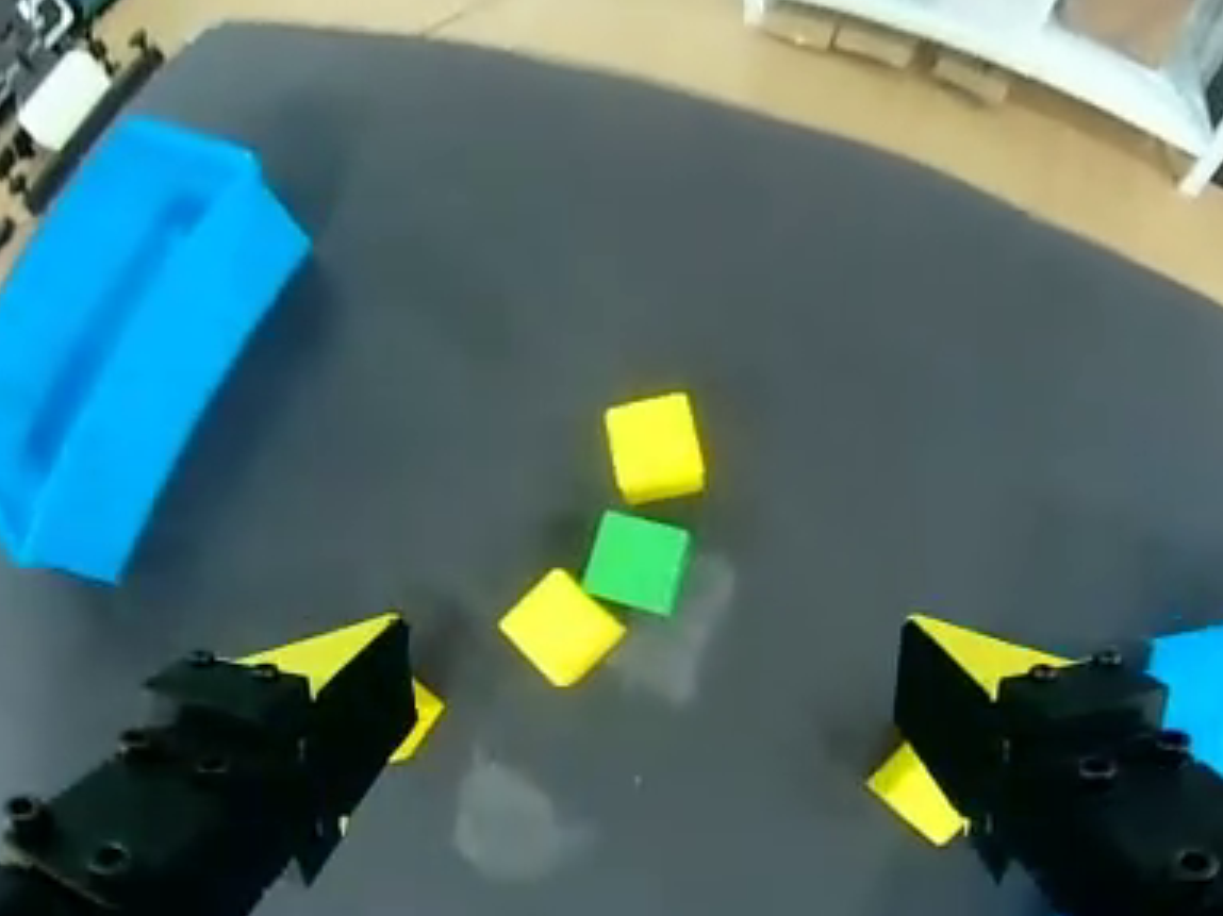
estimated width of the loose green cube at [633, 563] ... 3.2 cm
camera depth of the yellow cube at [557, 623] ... 21.4 cm
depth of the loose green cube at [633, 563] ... 22.1 cm
